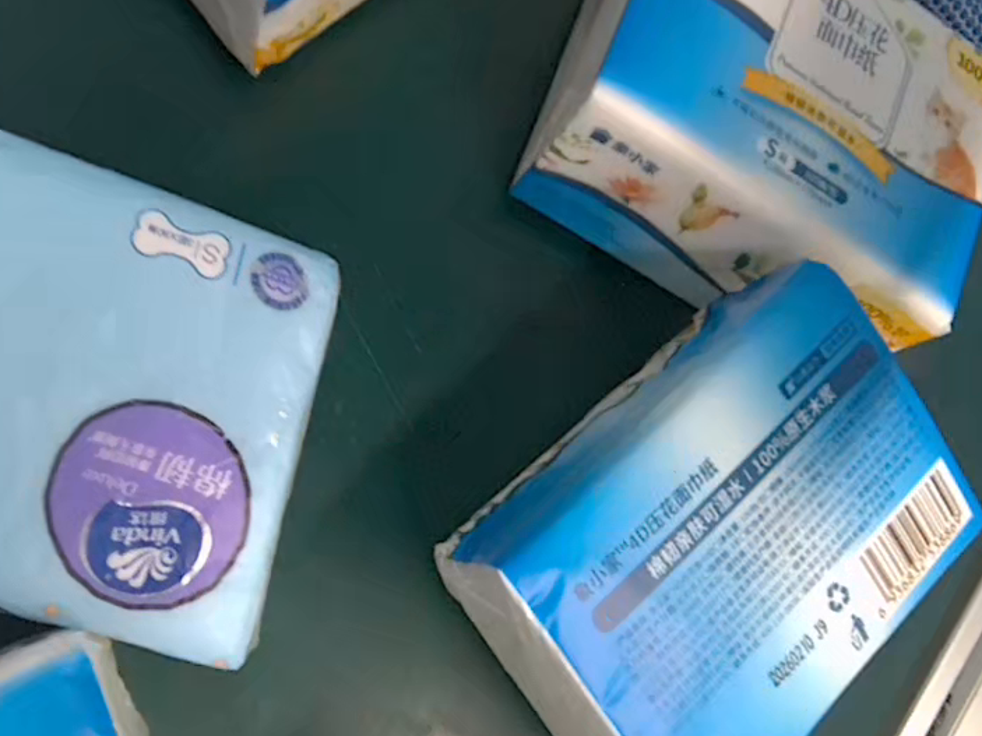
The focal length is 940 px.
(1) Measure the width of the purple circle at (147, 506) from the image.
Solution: About 4.4 cm, judging by the image.
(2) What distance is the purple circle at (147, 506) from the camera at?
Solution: That's 21.3 cm.
